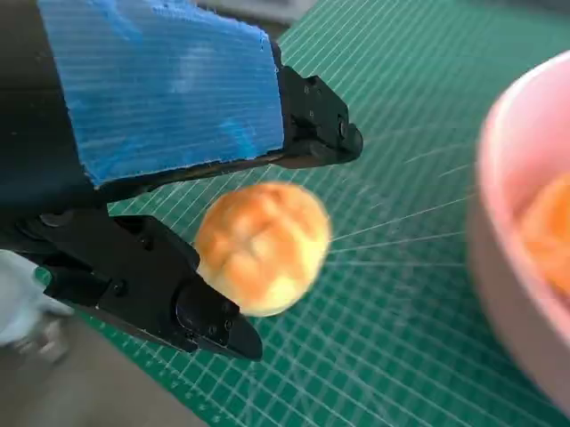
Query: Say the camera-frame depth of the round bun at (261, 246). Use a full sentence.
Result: Measured from the camera, the round bun at (261, 246) is 161 millimeters away.
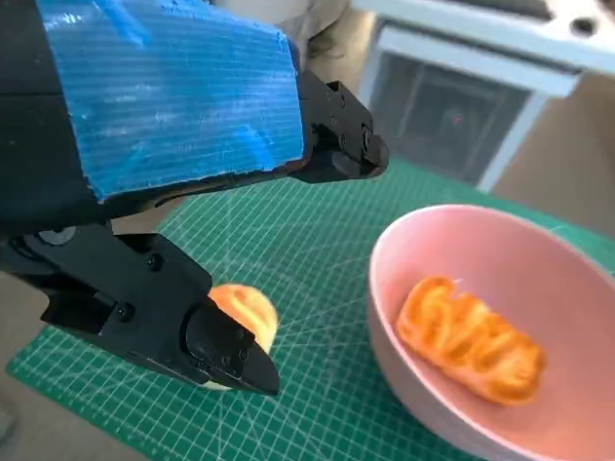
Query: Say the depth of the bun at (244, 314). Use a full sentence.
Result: Measured from the camera, the bun at (244, 314) is 270 millimeters away.
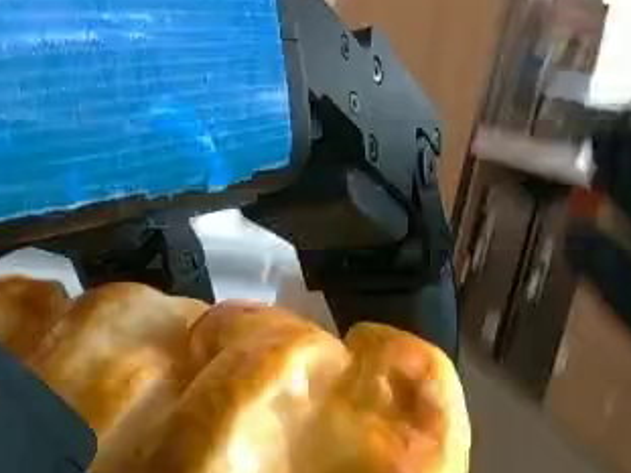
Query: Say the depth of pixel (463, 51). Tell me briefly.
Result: Measured from the camera, pixel (463, 51) is 3743 millimeters away.
